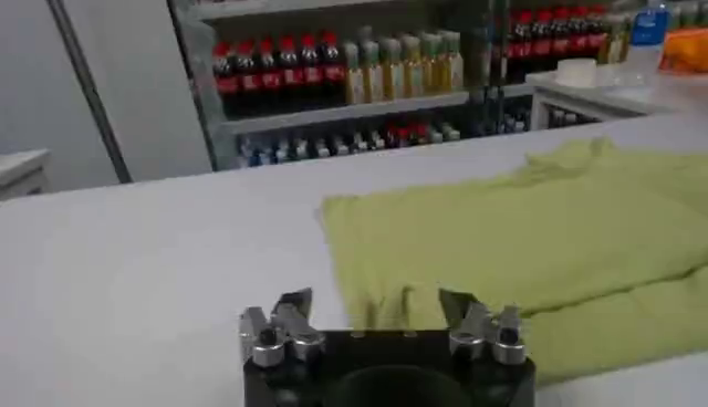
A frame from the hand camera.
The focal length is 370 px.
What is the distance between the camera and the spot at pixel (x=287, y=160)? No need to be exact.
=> Roughly 133 cm from the viewpoint.
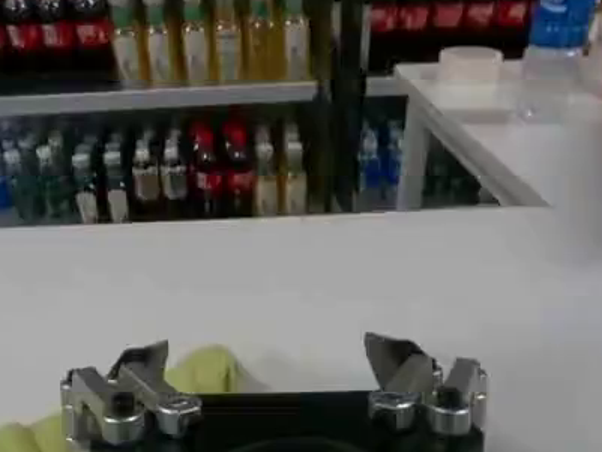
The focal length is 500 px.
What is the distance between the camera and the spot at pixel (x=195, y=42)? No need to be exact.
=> Roughly 105 cm from the viewpoint.
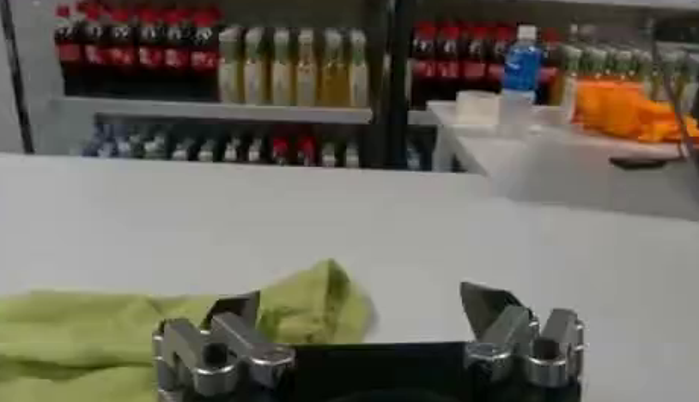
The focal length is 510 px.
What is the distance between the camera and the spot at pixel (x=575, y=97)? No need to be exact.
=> Roughly 111 cm from the viewpoint.
